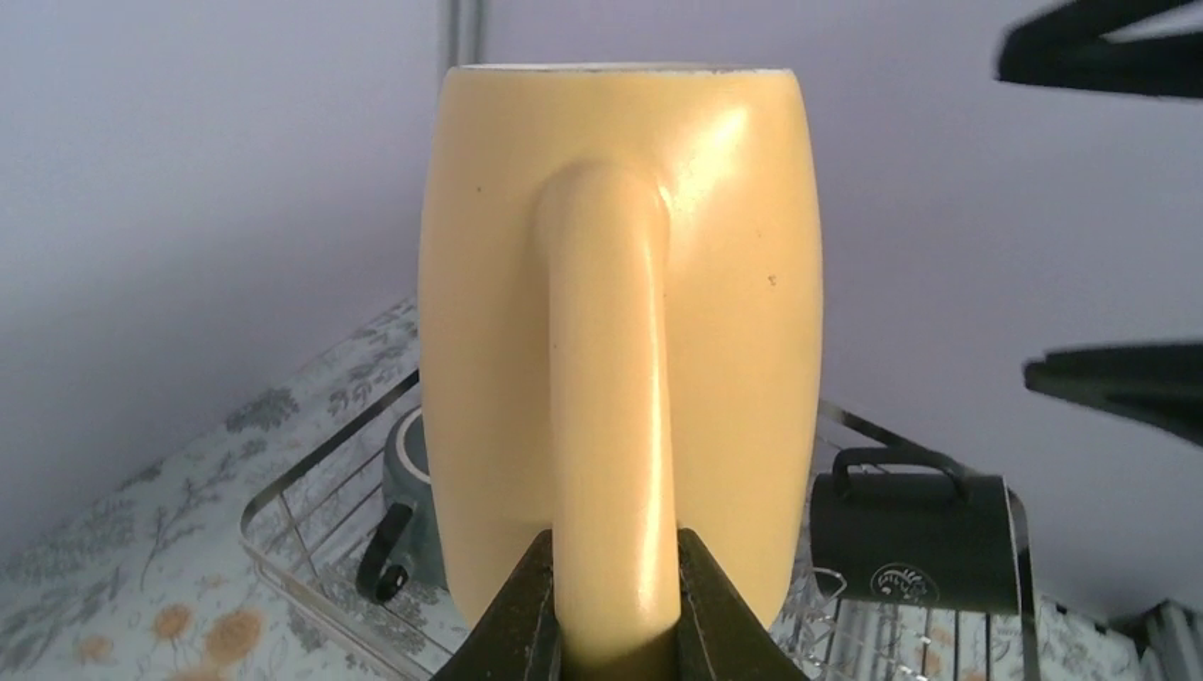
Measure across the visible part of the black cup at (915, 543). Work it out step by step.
Physical size ≈ 9.7 cm
Opposite edges: (910, 604), (925, 448)
Size in the image = √((925 − 910)² + (604 − 448)²) = 157 px
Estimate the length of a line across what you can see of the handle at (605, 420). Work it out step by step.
Physical size ≈ 1.3 cm
Opposite edges: (553, 422), (667, 418)
Size in the image = √((667 − 553)² + (422 − 418)²) = 114 px
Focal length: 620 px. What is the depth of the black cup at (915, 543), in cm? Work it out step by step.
Distance from the camera = focal length × physical size / size in the image = 620 × 9.7 / 157 = 38.3 cm
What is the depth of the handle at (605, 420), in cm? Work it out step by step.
Distance from the camera = focal length × physical size / size in the image = 620 × 1.3 / 114 = 7.1 cm
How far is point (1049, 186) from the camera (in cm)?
41.0
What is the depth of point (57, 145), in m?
0.312
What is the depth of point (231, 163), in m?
0.403
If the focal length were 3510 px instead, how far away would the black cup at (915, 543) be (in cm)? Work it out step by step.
Distance from the camera = focal length × physical size / size in the image = 3510 × 9.7 / 157 = 216.9 cm
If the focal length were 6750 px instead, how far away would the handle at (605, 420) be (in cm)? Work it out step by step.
Distance from the camera = focal length × physical size / size in the image = 6750 × 1.3 / 114 = 77.0 cm
